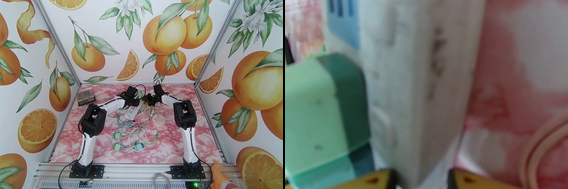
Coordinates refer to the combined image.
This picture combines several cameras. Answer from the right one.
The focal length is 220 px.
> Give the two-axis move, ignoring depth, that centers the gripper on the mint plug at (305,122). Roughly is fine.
Lining the jaws up with the mint plug at (305,122) requires a translation of 0.04 m left and 0.04 m up.
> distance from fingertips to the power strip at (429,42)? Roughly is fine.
The power strip at (429,42) sits 0.07 m from the gripper's fingertips.
